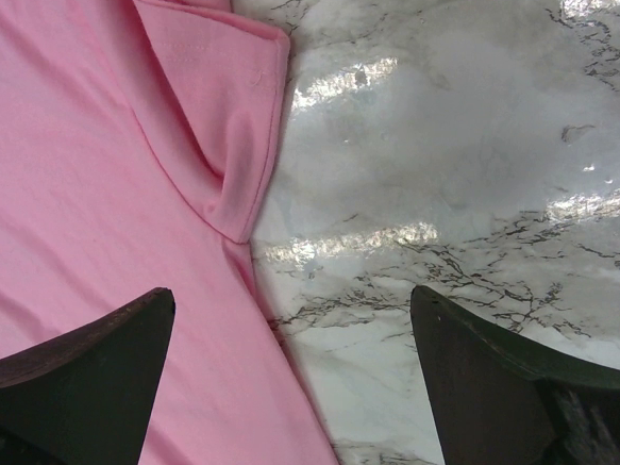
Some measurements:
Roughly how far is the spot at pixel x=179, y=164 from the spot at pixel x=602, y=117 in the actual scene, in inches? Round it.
Approx. 7 in.
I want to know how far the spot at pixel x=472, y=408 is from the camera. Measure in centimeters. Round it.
Approx. 9 cm.
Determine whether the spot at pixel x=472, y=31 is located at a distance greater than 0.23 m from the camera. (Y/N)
N.
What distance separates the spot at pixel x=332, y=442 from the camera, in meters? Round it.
Approx. 0.27 m.
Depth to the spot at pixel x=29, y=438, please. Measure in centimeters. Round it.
Approx. 7 cm.
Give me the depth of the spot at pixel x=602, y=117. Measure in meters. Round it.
Approx. 0.15 m.
